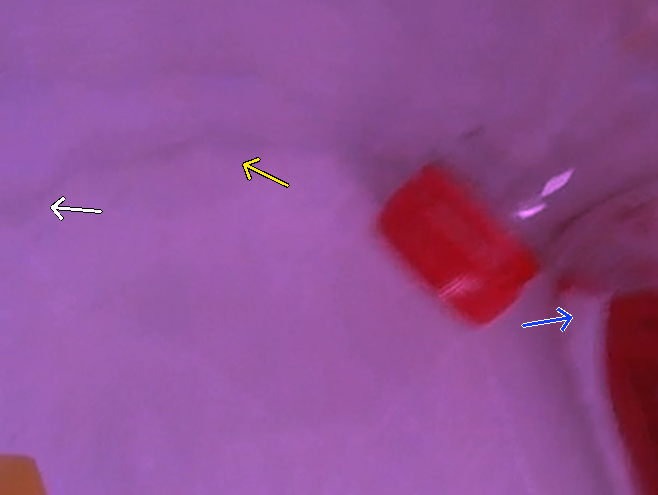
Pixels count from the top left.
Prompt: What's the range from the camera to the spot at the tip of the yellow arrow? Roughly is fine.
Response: I'd say 0.17 meters.

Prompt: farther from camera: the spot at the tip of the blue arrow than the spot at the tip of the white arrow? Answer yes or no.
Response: no

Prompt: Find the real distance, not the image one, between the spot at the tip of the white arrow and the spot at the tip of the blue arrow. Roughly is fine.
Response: I get 0.10 meters.

